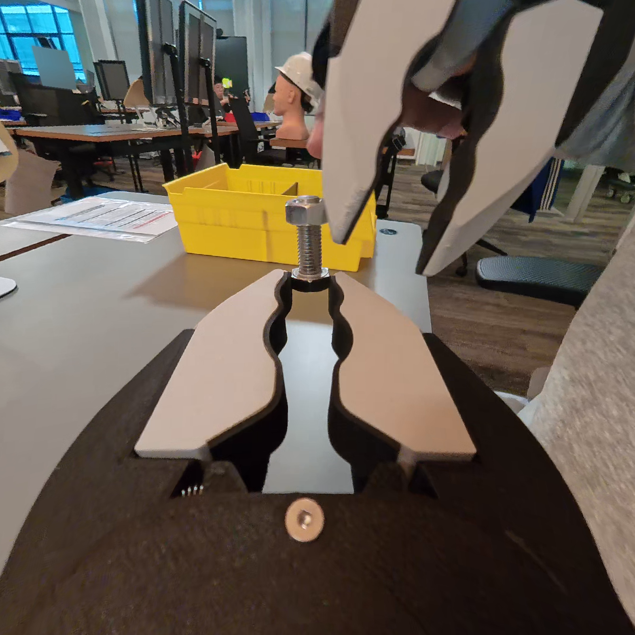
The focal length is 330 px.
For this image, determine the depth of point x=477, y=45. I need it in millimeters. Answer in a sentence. Its depth is about 124 mm.
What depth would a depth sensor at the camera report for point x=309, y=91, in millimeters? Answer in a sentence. That's 1558 mm.
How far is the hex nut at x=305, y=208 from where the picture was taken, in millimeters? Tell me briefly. Approximately 113 mm.
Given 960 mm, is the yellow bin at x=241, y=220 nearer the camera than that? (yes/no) yes
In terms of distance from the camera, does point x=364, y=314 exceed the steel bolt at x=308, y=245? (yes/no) no
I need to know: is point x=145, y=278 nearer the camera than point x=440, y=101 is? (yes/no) no
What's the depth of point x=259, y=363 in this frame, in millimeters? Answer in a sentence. I'd estimate 84 mm.
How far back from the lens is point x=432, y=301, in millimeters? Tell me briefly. Depth: 1886 mm.
